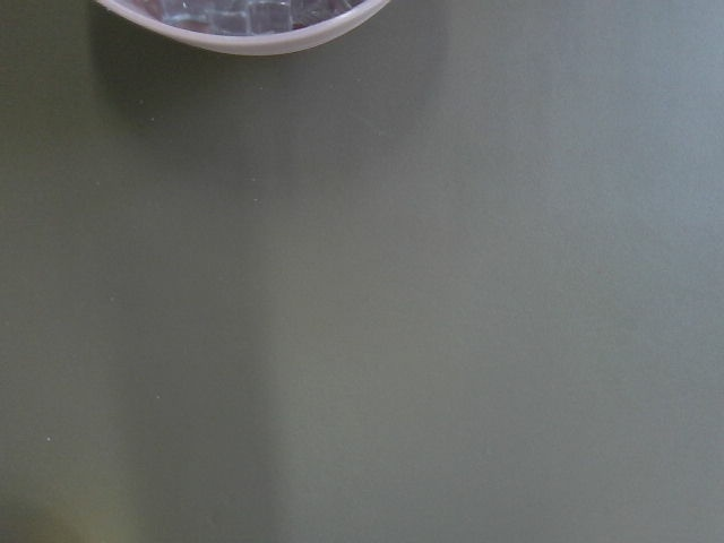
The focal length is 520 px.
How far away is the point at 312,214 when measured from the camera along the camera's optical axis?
310mm

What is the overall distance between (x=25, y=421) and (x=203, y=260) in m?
0.146

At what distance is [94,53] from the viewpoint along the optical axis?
29.7 cm

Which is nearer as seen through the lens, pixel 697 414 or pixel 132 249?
pixel 132 249

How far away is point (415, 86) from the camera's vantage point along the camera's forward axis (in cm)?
30.5

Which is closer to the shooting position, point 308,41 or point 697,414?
point 308,41

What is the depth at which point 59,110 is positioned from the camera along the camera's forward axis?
299mm

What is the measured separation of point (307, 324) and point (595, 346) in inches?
7.00

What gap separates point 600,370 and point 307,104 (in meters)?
0.240

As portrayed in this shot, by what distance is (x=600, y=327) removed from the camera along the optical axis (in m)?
0.321

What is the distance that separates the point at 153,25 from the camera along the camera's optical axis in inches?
8.48

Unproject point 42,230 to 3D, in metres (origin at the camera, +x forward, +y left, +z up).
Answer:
(0.305, 0.188, 0.023)

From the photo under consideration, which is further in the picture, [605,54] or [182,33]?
[605,54]

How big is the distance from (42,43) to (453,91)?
23.6 cm

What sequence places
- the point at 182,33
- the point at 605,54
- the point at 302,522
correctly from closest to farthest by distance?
the point at 182,33, the point at 605,54, the point at 302,522

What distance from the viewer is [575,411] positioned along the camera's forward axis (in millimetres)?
326

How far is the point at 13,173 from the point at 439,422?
0.292 meters

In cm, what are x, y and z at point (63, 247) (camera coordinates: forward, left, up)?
(30.7, 17.6, 1.3)

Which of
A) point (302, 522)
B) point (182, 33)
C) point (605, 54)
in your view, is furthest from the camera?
point (302, 522)

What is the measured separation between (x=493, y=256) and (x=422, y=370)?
8.2cm

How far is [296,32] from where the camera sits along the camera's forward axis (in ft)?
0.683

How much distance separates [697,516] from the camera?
13.17 inches

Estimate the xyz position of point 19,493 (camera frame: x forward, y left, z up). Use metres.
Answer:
(0.319, 0.211, -0.138)
